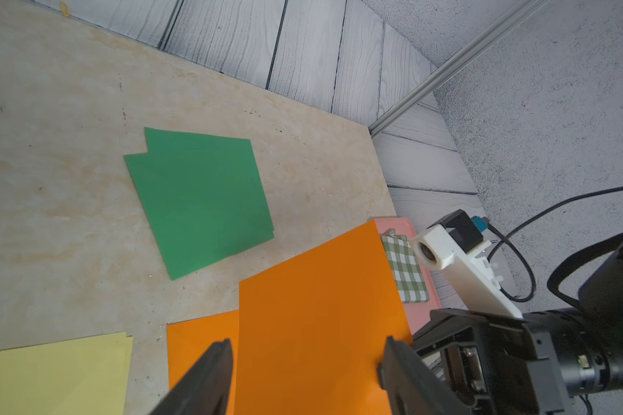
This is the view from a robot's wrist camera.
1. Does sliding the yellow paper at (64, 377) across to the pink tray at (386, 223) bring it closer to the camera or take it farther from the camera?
farther
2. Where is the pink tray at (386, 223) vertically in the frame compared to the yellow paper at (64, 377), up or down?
up
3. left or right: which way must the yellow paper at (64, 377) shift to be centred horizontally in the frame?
right
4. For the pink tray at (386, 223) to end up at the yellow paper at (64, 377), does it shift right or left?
left
